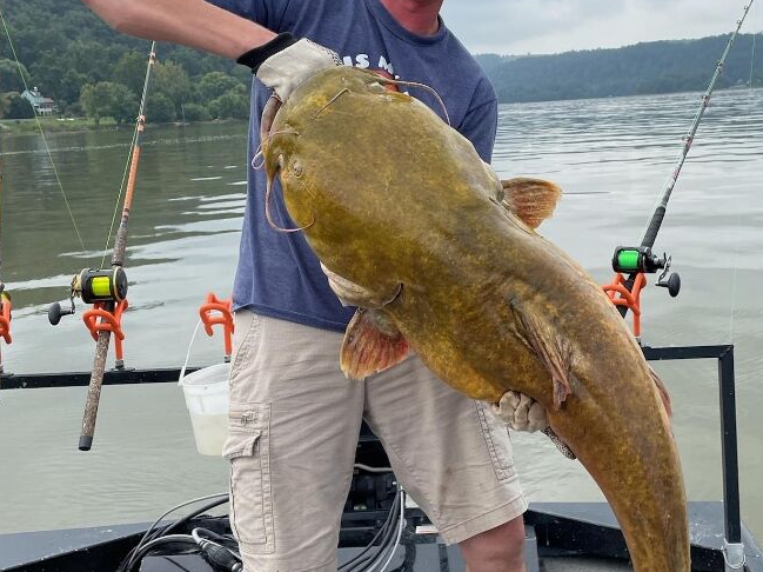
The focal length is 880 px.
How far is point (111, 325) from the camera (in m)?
3.242
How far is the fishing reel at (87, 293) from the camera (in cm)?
324.0
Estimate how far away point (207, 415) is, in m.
3.422
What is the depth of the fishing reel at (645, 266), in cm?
325.6
